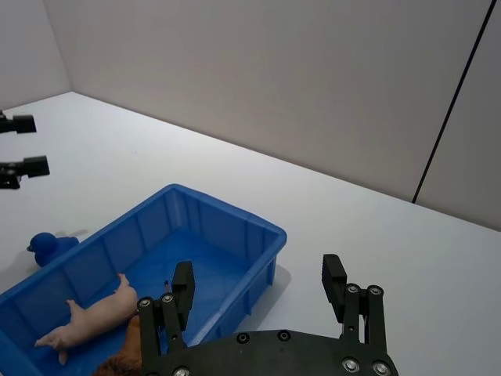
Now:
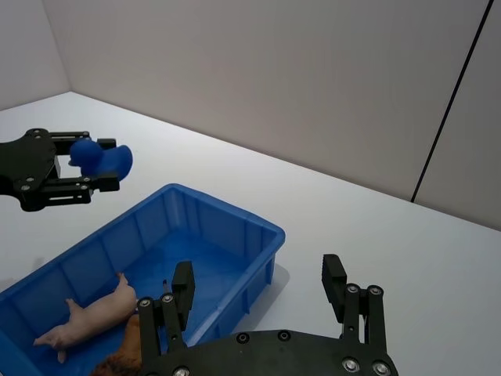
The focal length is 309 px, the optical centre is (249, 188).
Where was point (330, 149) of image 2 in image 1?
[331, 149]
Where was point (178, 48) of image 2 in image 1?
[179, 49]
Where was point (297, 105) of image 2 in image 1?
[298, 105]
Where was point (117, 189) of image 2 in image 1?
moved
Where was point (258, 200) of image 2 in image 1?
[259, 200]
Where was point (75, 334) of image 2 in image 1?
[76, 335]
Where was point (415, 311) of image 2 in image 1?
[417, 312]
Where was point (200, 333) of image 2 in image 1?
[201, 334]
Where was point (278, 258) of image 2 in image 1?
[279, 259]
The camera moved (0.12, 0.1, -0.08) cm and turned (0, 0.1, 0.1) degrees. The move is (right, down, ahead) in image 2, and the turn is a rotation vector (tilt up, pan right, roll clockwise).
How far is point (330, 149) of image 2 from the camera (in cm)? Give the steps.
Same point in image 1: (331, 149)
Lens distortion: small
Corrected for the turn = (331, 149) rotated by (0, -0.1, -0.1) degrees = (330, 149)
Parallax in x = 330 - 330 = 0 px, too small to triangulate
Depth ≈ 55.0 cm
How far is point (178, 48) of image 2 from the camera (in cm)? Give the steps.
Same point in image 1: (179, 49)
Lens distortion: small
Corrected for the turn = (179, 49) rotated by (0, -0.1, -0.1) degrees = (178, 49)
Parallax in y = 49 - 48 = 1 px, too small to triangulate
Depth ≈ 63.1 cm
